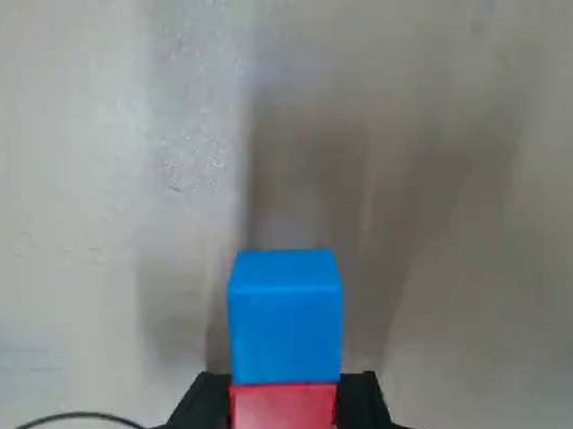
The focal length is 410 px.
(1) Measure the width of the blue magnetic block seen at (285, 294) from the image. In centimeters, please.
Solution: 3.4 centimeters
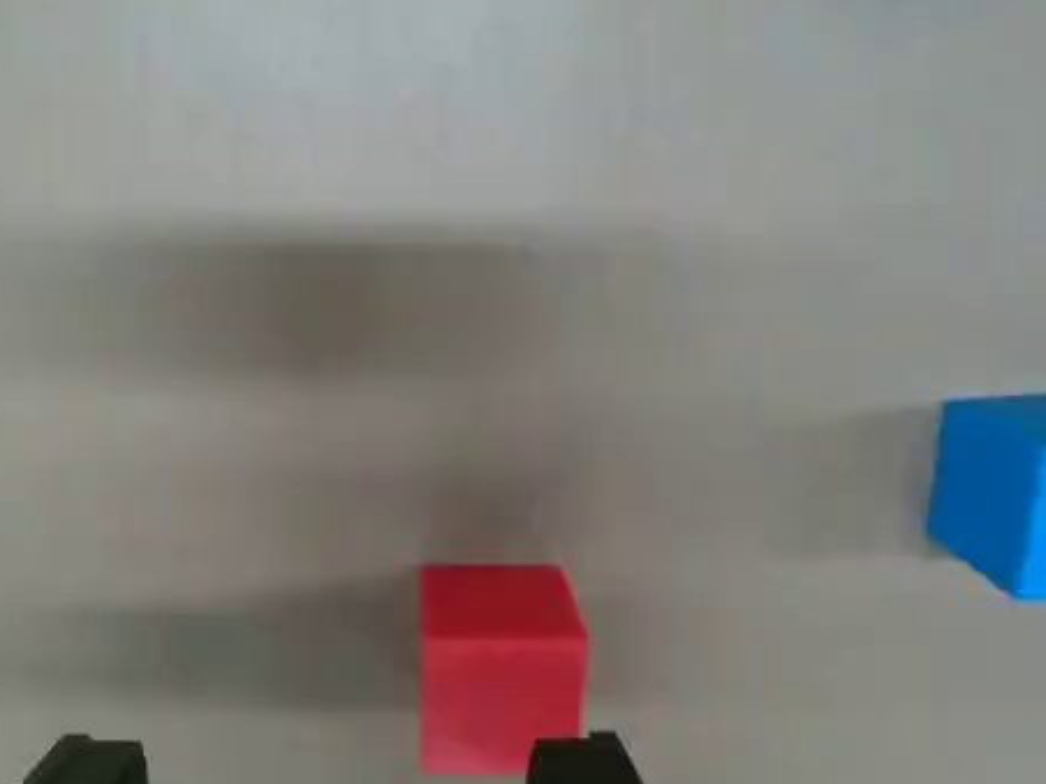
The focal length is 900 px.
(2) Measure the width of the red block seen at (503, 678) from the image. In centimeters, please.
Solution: 3.4 centimeters
